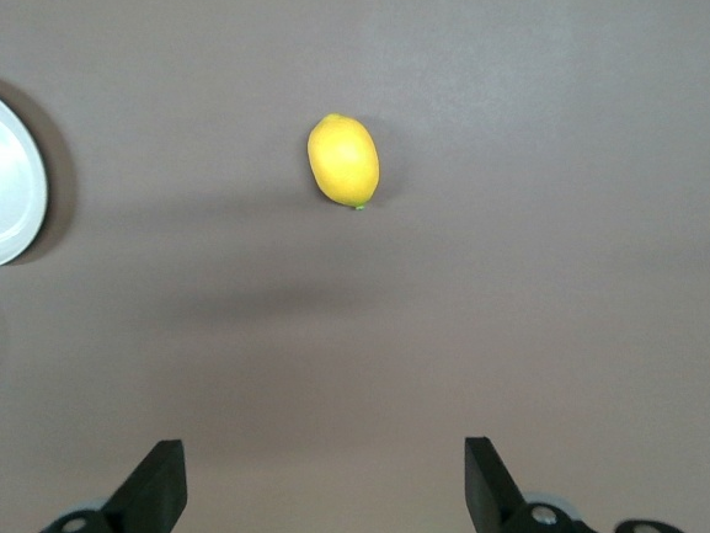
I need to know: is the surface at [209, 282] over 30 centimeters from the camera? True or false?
true
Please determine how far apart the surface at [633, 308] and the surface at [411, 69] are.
34.6 centimeters
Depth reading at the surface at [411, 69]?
46.1 centimeters
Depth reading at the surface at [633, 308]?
51.3 centimeters
